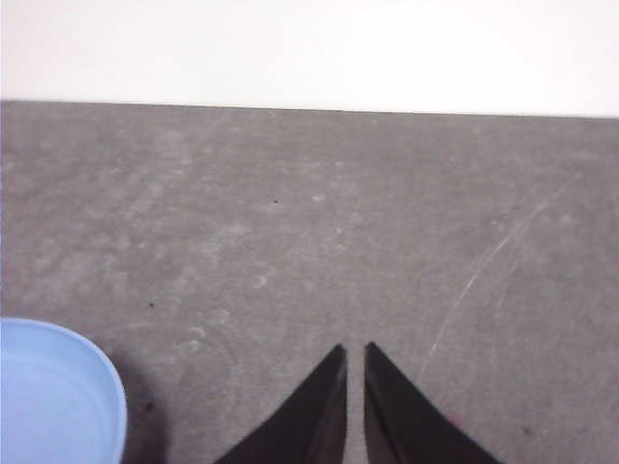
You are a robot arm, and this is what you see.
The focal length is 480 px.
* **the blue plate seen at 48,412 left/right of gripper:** Left.
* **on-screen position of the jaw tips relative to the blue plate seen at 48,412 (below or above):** Above.
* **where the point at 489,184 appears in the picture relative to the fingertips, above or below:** Above.
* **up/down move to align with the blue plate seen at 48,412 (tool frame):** Down: 99 millimeters.
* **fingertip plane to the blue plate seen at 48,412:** 98 millimeters.
